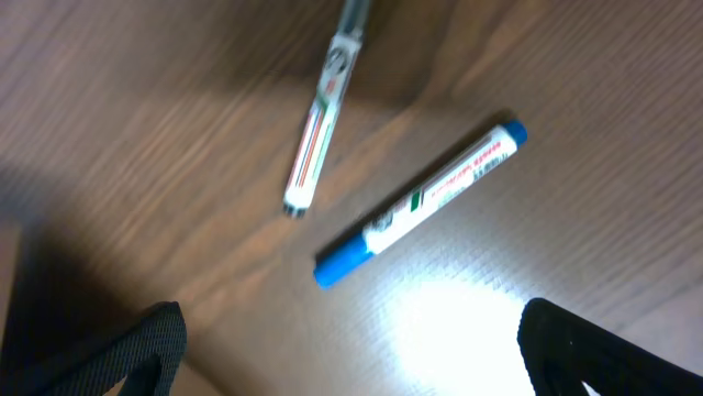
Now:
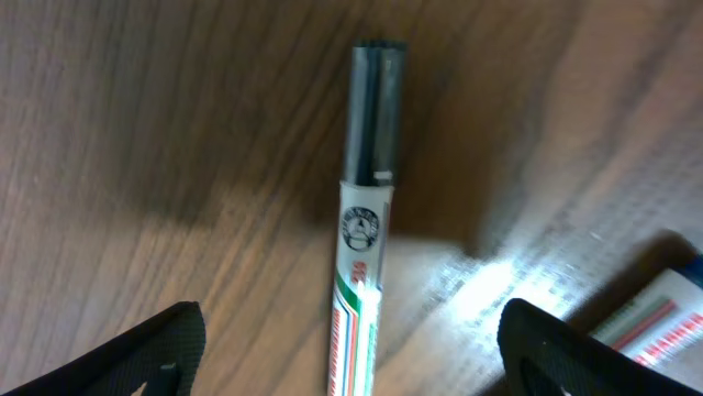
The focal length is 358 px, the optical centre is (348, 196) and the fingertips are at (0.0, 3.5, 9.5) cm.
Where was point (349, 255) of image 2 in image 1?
[327, 77]
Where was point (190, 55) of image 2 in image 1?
out of view
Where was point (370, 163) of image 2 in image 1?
[352, 24]
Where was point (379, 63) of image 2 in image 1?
out of view
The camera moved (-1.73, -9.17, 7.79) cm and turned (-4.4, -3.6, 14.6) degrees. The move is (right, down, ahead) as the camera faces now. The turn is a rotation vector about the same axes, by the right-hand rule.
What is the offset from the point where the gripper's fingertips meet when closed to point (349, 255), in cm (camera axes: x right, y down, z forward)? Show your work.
Match in image 1: (327, 77)
Lens distortion: small
With the camera's turn undone = (327, 77) rotated by (4.4, 3.6, -14.6) degrees = (315, 53)
Disparity in y = 53 - 255 = -202 px
Pixels from centre = 53 - 196 = -143 px
Depth = (focal length × move down - pixels from centre × move ahead) / disparity = (358 × (-9.17) - (-143) × 7.79) / (-202) = (-3282.86 - (-1113.97)) / (-202) = -2168.89 / (-202) = 10.7 cm
Right of the camera = (x - centre x) × depth / focal length = (349 - 348) × 10.7 / 358 = 0.0 cm
Down from the camera = (y - centre y) × depth / focal length = (255 - 196) × 10.7 / 358 = 1.8 cm
From the fingertips = (right, down, depth) - fingertips = (0.0, 1.8, 10.7) - (0.0, 3.5, 9.5) = (0.0, -1.7, 1.2) cm
Is that point where the fingertips would close? no
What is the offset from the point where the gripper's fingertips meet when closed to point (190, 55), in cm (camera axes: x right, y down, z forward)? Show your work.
Match in image 1: out of view, so can't triangulate
Depth ≈ 11.2 cm
Right of the camera = (x - centre x) × depth / focal length = (190 - 348) × 11.2 / 358 = -4.9 cm
Down from the camera = (y - centre y) × depth / focal length = (55 - 196) × 11.2 / 358 = -4.4 cm
From the fingertips = (right, down, depth) - fingertips = (-4.9, -4.4, 11.2) - (0.0, 3.5, 9.5) = (-4.9, -7.9, 1.7) cm
Is that point where the fingertips would close? no
